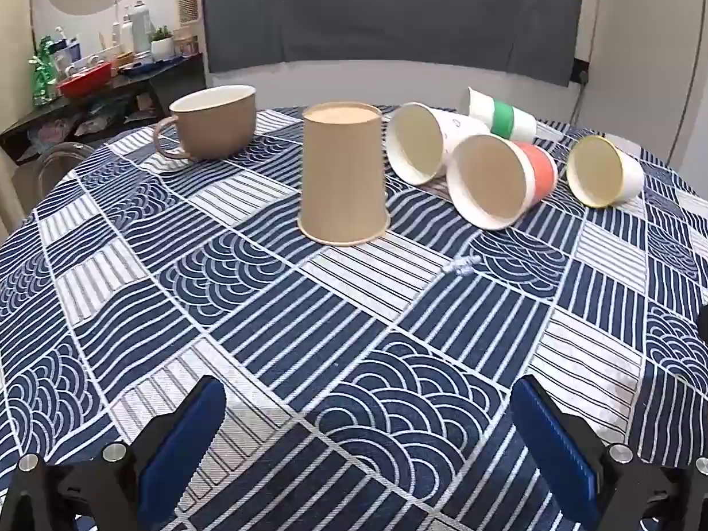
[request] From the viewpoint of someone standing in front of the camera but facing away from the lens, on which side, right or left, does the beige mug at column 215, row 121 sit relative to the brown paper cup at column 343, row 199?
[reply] Left.
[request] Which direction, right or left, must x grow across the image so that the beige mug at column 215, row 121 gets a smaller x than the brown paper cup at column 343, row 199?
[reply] Right.
